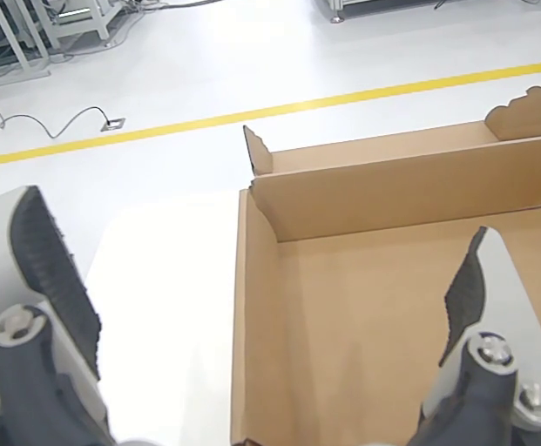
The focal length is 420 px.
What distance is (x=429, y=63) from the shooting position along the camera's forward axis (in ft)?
7.411

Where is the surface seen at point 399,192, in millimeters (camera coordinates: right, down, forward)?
(114, -27, 372)

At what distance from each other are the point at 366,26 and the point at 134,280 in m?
2.842

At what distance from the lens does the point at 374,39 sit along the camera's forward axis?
8.478ft

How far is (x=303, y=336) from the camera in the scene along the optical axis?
0.314 metres

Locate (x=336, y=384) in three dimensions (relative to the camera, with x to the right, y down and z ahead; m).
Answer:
(0.044, 0.108, 0.283)

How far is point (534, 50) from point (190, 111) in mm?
1879

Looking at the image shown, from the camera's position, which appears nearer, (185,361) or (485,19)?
(185,361)

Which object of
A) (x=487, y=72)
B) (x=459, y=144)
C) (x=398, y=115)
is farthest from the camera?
(x=487, y=72)

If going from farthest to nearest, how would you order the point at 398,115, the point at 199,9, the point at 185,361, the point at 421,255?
the point at 199,9 > the point at 398,115 > the point at 421,255 > the point at 185,361

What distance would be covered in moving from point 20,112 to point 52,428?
3.151 meters

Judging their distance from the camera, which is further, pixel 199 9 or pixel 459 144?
pixel 199 9

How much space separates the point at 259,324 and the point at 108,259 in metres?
0.217

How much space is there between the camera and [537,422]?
0.078m

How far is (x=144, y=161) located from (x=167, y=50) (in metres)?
1.418

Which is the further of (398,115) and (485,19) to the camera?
(485,19)

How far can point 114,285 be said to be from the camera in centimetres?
39.4

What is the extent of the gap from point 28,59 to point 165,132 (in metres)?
2.143

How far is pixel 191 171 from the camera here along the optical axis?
1.863 metres

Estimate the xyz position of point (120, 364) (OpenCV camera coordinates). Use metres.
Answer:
(-0.120, 0.114, 0.332)

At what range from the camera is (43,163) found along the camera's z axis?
2.111 meters

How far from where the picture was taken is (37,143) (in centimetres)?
230.0

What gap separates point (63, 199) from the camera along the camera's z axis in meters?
1.861
